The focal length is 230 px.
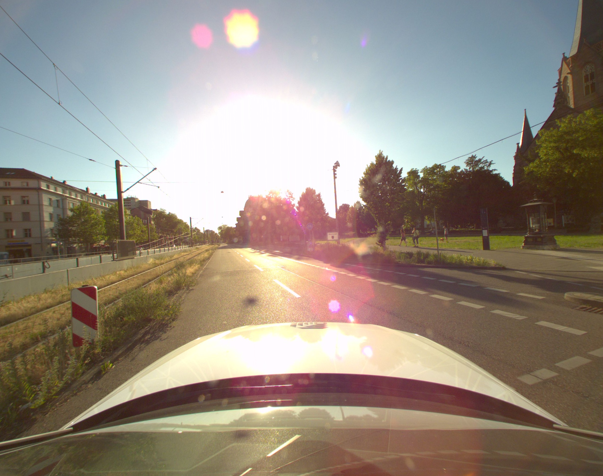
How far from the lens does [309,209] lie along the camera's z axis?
28082 millimetres

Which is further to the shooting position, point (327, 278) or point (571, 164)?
point (571, 164)

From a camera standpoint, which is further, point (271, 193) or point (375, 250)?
point (271, 193)

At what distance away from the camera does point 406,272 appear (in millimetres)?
9613

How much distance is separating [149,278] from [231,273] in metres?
3.67

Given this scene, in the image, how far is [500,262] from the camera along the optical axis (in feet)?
33.6

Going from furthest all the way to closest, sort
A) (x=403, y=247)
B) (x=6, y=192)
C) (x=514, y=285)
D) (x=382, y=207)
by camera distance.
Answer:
(x=6, y=192) > (x=403, y=247) > (x=382, y=207) > (x=514, y=285)

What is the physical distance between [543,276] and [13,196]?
7921cm

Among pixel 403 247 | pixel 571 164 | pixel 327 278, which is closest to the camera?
pixel 327 278

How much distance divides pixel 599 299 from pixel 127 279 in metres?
16.3

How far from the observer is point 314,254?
18.9 m

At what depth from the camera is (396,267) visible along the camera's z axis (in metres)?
11.3

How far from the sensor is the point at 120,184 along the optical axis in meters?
15.0

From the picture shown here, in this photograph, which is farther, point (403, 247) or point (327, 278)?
point (403, 247)

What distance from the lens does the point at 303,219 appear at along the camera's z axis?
28446mm

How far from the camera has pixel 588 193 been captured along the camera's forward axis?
2554 centimetres

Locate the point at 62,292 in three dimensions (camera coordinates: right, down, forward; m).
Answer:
(-8.41, 1.90, 7.79)

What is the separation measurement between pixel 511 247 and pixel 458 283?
509 inches

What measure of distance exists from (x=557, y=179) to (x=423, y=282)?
1394 inches

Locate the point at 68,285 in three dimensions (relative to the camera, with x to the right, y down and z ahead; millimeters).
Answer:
(-9657, 1968, 9195)

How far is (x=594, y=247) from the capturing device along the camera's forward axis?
1352cm

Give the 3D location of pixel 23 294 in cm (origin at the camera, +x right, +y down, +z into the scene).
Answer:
(-890, 180, 711)

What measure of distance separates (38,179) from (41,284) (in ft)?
209
